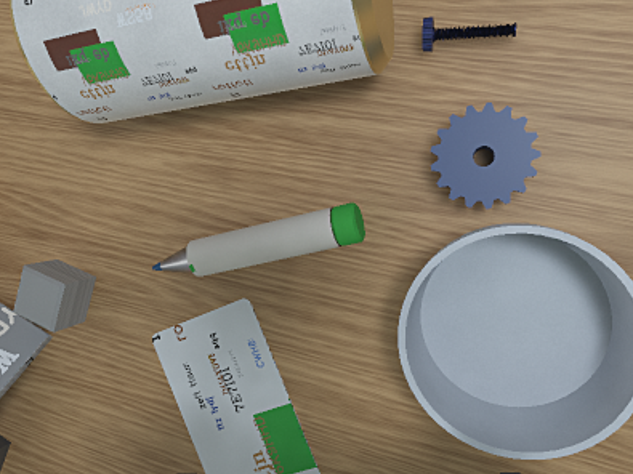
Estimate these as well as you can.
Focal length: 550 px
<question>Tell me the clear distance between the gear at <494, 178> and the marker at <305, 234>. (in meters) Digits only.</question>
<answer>0.032</answer>
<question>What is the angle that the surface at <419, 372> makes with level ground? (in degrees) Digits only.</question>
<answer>87</answer>
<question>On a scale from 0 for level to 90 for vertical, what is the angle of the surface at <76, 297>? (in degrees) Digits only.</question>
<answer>90</answer>
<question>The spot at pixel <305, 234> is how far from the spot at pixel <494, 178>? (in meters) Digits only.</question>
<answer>0.072</answer>
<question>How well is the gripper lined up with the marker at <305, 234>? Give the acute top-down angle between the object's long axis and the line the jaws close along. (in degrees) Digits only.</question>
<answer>13</answer>
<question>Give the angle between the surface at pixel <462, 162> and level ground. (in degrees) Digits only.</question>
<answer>0</answer>
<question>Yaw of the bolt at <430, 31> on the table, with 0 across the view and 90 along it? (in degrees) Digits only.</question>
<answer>1</answer>
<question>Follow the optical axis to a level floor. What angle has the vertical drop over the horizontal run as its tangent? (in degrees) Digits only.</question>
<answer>73</answer>
